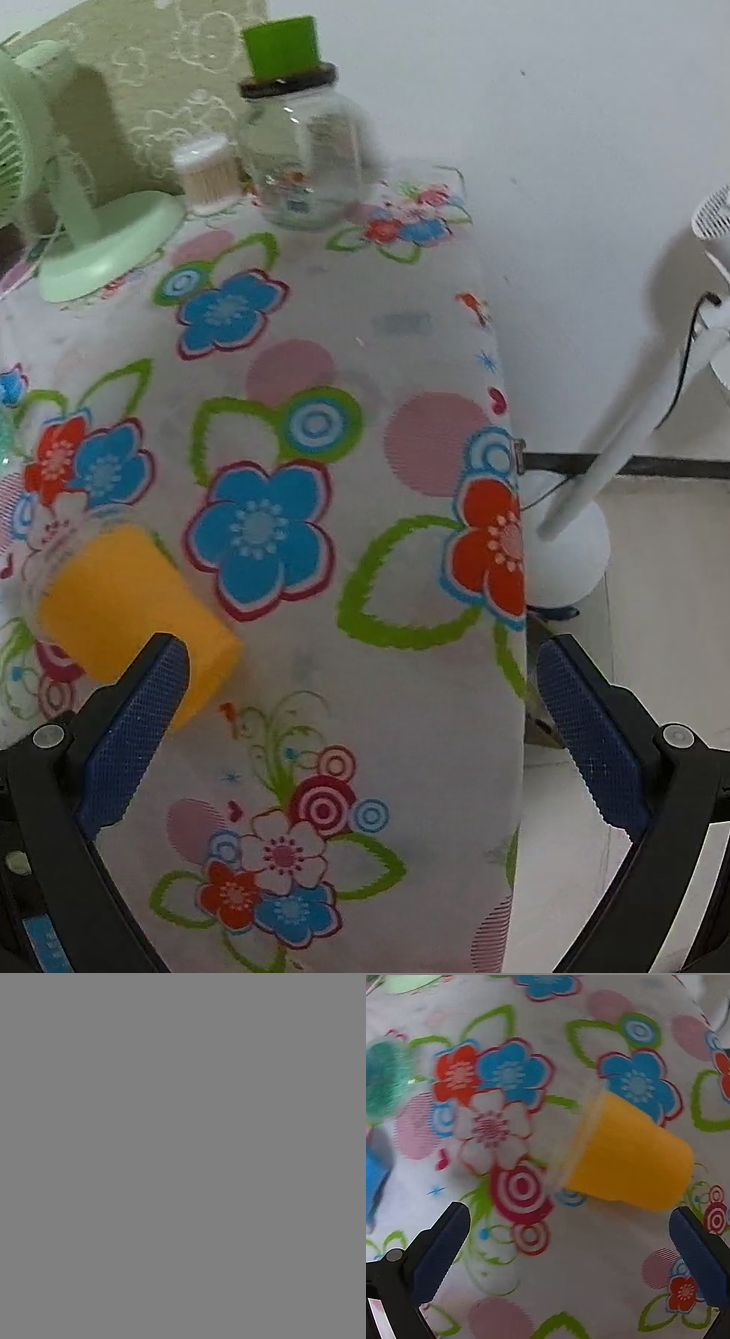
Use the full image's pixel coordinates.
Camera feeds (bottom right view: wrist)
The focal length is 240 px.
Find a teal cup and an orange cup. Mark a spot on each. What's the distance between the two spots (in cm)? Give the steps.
Teal cup: pixel (377, 1076), depth ≈ 17.7 cm
Orange cup: pixel (628, 1155), depth ≈ 12.5 cm
Difference across the image ≈ 23.2 cm
Depth difference = 17.7 − 12.5 = 5.2 cm
Total distance = √(difference across the image² + depth difference²) = √(23.2² + 5.2²) = 23.8 cm
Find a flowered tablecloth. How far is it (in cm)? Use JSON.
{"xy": [527, 1027], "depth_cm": 21.9}
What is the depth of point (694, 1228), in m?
0.086
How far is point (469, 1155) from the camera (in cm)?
18.5
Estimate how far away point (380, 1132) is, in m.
0.189
